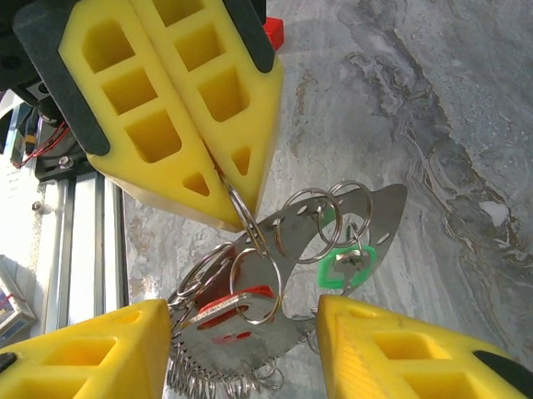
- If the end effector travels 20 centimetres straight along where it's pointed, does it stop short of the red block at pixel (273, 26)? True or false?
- true
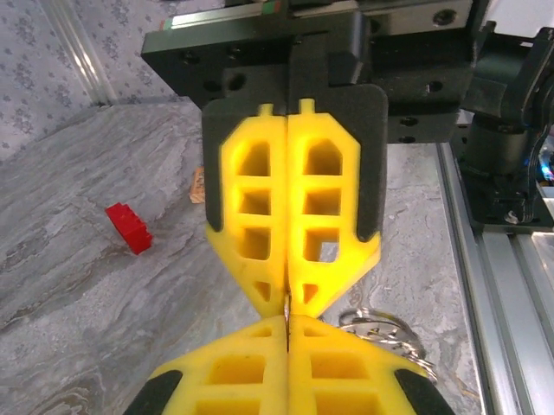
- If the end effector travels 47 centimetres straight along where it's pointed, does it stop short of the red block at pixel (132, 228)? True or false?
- false
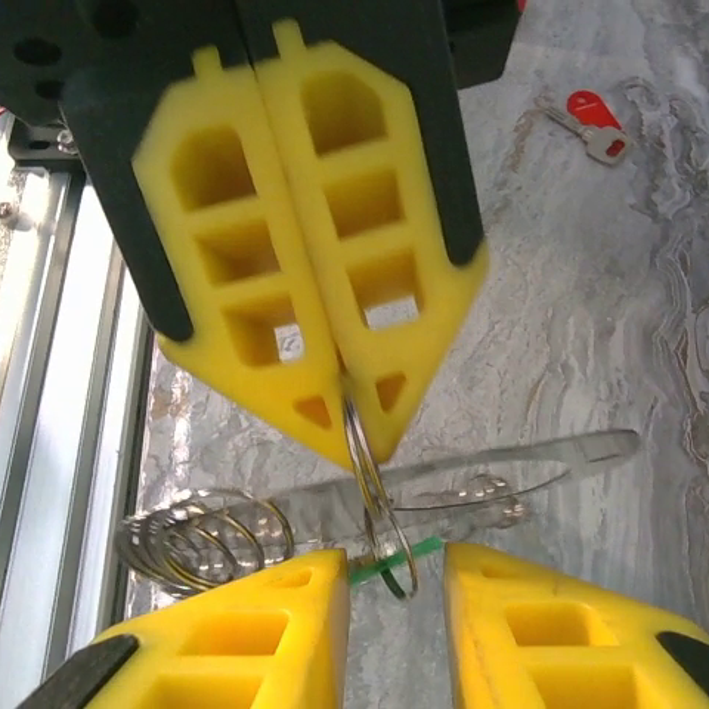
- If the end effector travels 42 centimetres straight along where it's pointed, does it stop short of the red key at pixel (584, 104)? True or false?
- false
